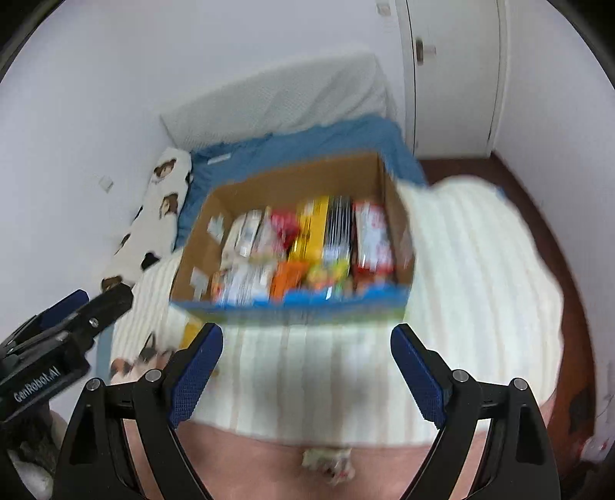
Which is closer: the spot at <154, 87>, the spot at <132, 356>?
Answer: The spot at <132, 356>.
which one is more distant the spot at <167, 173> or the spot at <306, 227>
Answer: The spot at <167, 173>.
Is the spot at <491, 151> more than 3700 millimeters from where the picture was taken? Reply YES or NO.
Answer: NO.
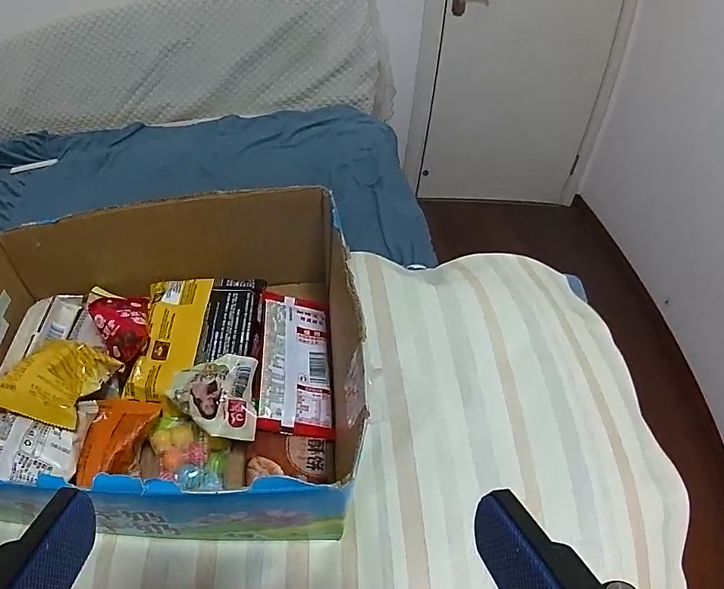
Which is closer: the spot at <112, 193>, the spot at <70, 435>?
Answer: The spot at <70, 435>.
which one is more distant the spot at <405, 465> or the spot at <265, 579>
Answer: The spot at <405, 465>.
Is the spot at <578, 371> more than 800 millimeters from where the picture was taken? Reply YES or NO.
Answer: NO.
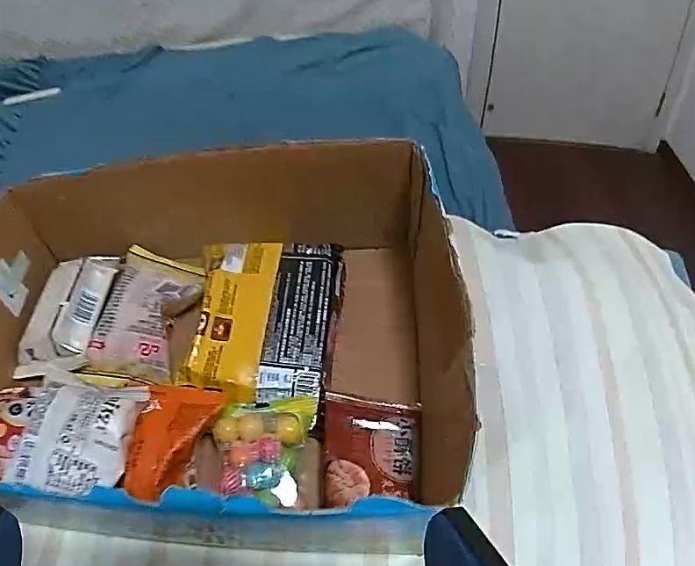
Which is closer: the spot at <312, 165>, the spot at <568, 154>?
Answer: The spot at <312, 165>.
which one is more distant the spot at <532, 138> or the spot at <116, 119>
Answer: The spot at <532, 138>.
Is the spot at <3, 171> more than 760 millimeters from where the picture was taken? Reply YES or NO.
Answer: YES.
